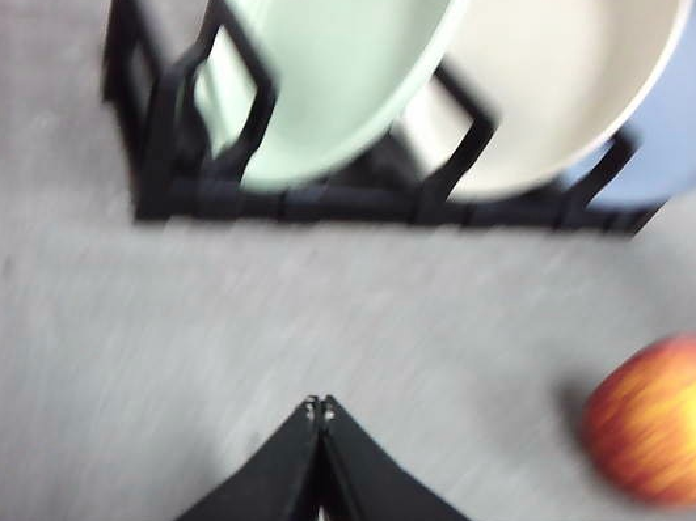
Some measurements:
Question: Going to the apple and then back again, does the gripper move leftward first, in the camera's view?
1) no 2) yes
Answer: 1

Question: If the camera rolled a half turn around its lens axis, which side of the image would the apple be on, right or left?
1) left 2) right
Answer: 1

